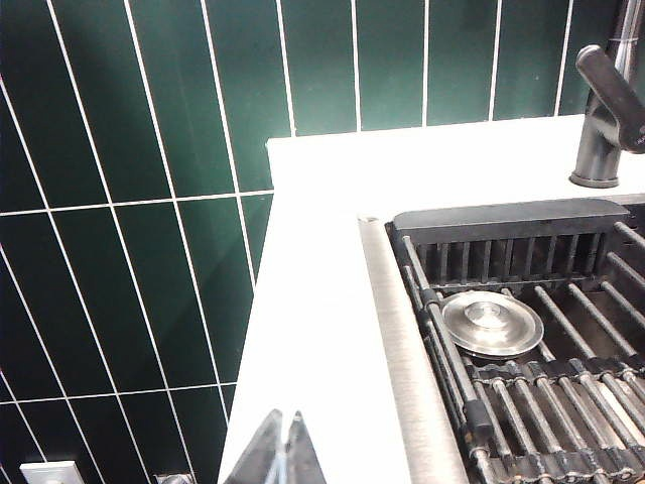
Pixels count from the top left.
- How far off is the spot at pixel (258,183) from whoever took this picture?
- Maybe 56.0 centimetres.
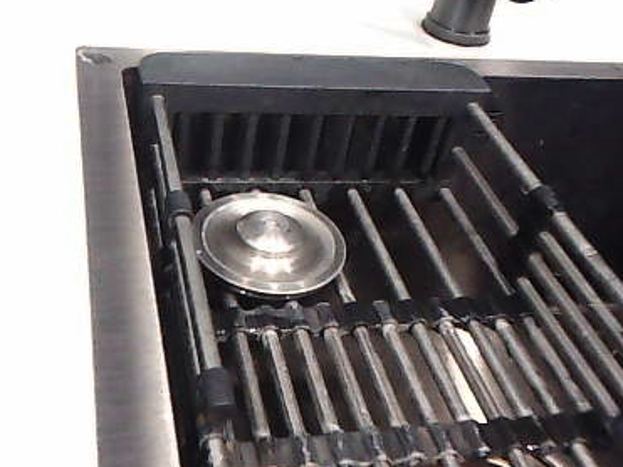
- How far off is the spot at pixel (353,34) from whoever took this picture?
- Maybe 52.1 centimetres.
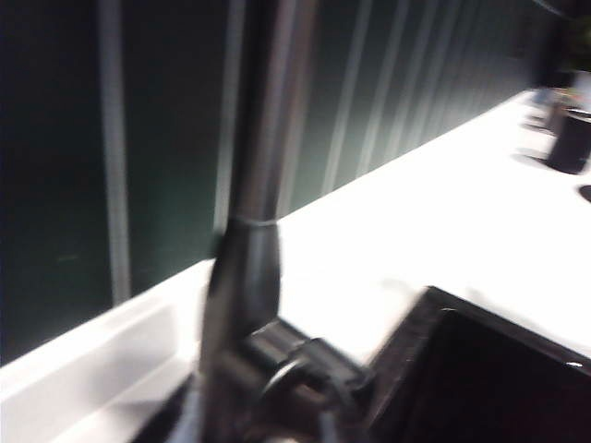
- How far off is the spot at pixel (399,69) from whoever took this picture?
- Maybe 45.2 centimetres.
